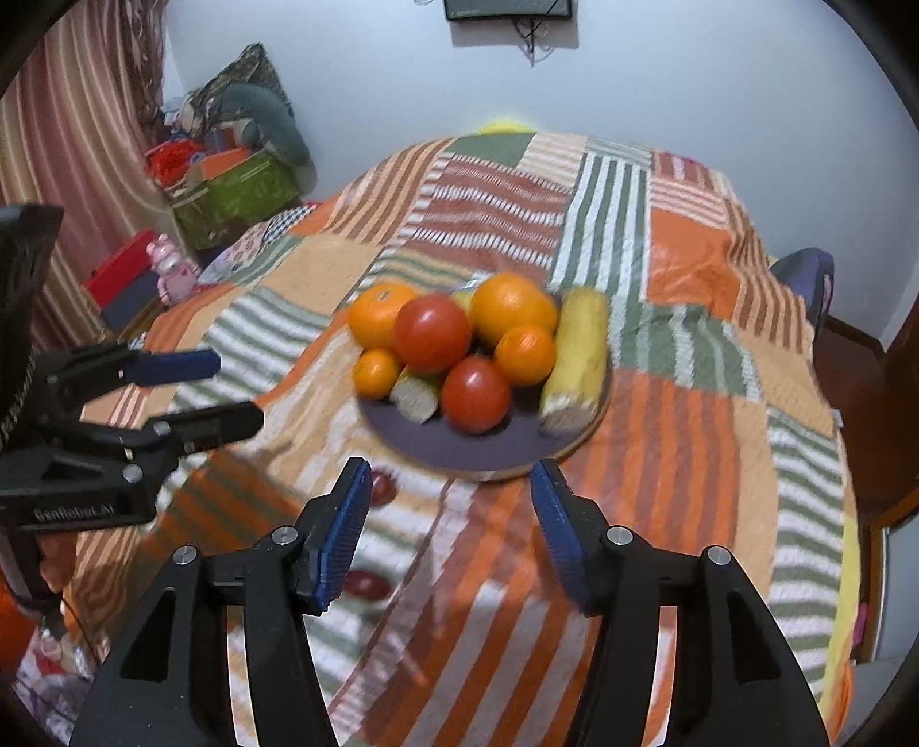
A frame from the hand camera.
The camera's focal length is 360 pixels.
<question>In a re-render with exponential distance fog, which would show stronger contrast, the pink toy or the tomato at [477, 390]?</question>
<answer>The tomato.</answer>
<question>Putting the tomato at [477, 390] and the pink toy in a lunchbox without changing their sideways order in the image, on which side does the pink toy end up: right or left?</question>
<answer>Left.</answer>
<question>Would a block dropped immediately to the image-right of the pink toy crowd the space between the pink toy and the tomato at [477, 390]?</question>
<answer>Yes.</answer>
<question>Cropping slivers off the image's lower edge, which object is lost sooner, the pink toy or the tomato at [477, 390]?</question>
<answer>The tomato.</answer>
